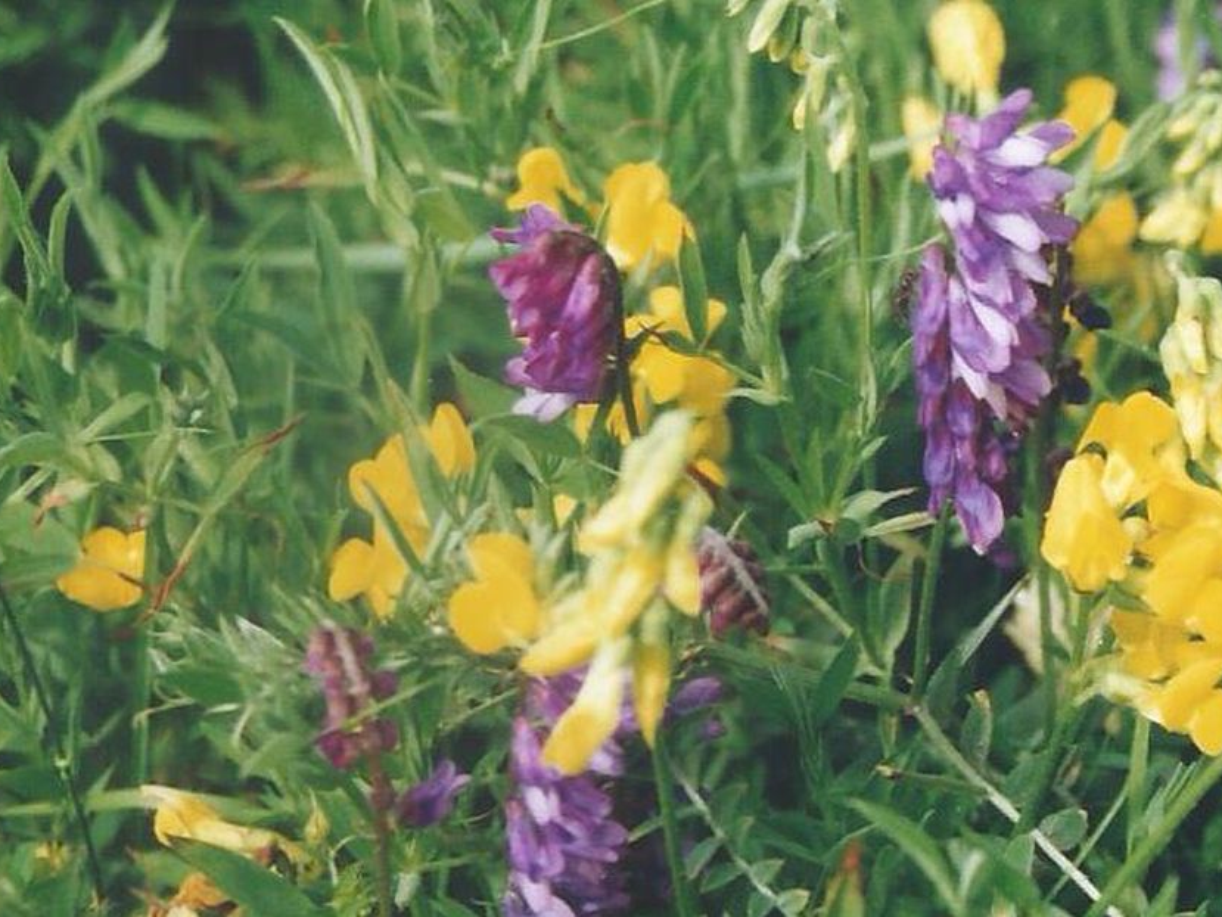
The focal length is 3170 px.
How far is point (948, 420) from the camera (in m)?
0.375
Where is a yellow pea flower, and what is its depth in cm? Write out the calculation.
Position in the image: (1085, 528)
Edges: (1075, 457), (1094, 591)
Span in pixels = √((1094 − 1075)² + (591 − 457)²) = 135 px
Actual span ≈ 1.5 cm
Depth = focal length × actual span ÷ span in pixels = 3170 × 1.5 ÷ 135 = 35.2 cm
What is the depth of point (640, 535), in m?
0.314
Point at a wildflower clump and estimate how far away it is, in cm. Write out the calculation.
Position in the image: (1187, 507)
Edges: (1141, 711), (1219, 286)
Span in pixels = √((1219 − 1141)² + (711 − 286)²) = 432 px
Actual span ≈ 5.0 cm
Depth = focal length × actual span ÷ span in pixels = 3170 × 5.0 ÷ 432 = 36.7 cm
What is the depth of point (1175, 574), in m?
0.356
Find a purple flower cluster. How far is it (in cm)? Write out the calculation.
Position in the image: (988, 307)
Edges: (970, 543), (1013, 93)
Span in pixels = √((1013 − 970)² + (543 − 93)²) = 452 px
Actual span ≈ 5.2 cm
Depth = focal length × actual span ÷ span in pixels = 3170 × 5.2 ÷ 452 = 36.5 cm
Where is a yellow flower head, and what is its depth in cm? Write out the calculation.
Position in the image: (199, 821)
Edges: (140, 798), (269, 846)
Span in pixels = √((269 − 140)² + (846 − 798)²) = 138 px
Actual span ≈ 1.7 cm
Depth = focal length × actual span ÷ span in pixels = 3170 × 1.7 ÷ 138 = 39.1 cm
